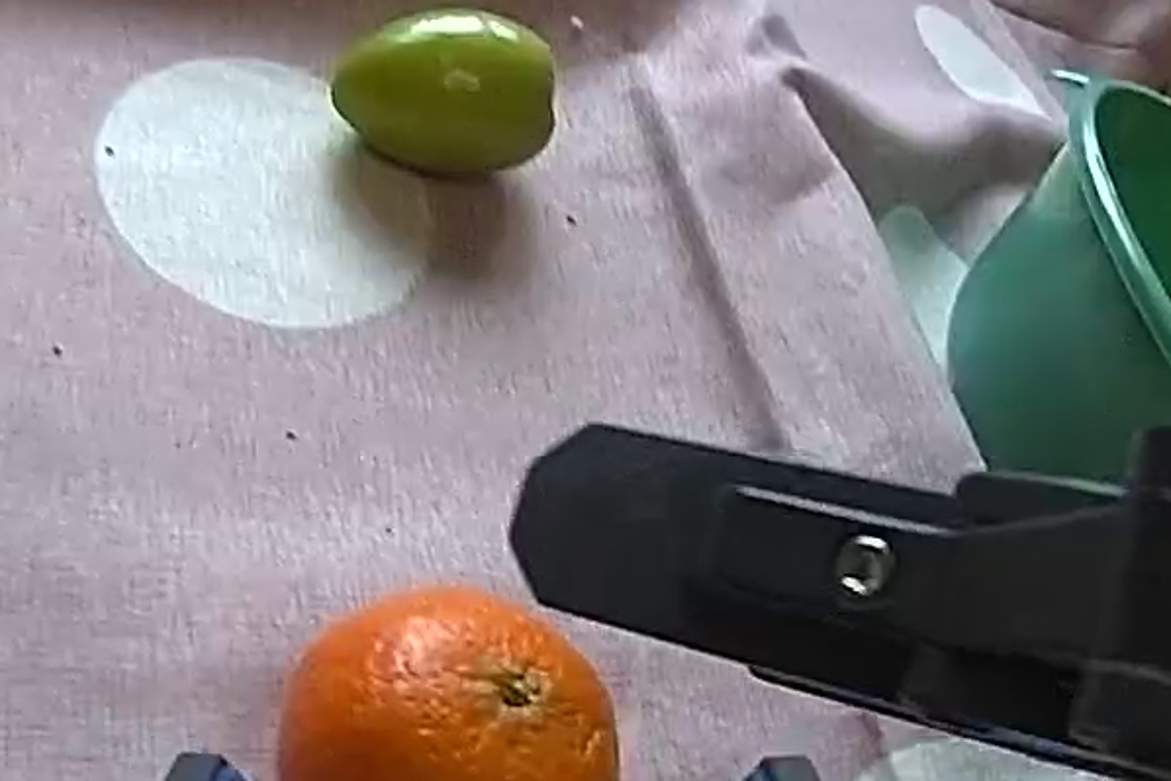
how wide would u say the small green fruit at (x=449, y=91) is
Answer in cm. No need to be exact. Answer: Looks like 4 cm.
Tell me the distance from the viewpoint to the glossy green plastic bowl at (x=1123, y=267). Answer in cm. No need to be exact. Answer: It's about 21 cm away.
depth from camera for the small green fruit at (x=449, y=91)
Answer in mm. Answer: It's 223 mm away.
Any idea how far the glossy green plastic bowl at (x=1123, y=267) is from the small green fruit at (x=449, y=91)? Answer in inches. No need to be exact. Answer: Close to 5 in.
